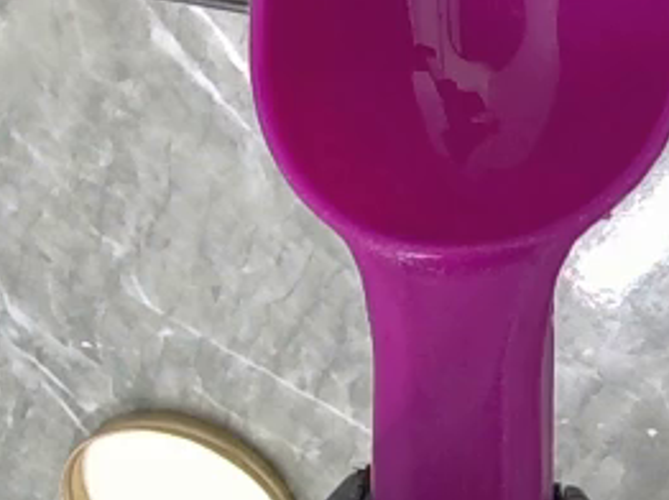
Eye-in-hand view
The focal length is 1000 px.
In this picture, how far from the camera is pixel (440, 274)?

The camera is separated from pixel (440, 274) by 4.6in.

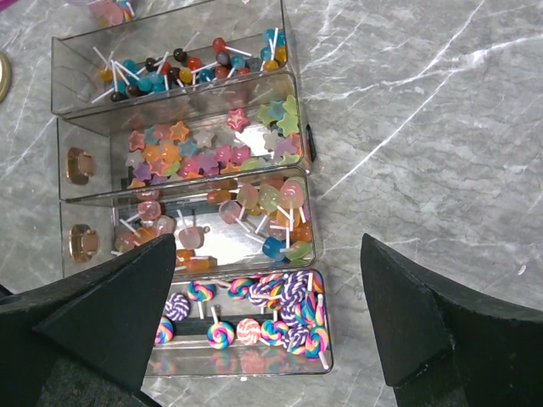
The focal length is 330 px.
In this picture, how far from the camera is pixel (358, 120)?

The camera is separated from pixel (358, 120) by 12.2in.

